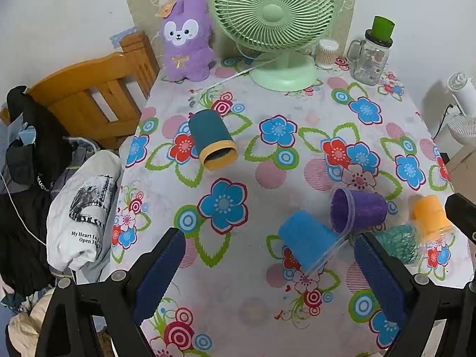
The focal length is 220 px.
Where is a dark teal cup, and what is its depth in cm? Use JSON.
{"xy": [211, 143], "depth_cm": 34.6}
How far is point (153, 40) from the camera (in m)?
0.476
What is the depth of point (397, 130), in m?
0.439
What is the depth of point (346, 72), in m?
0.540
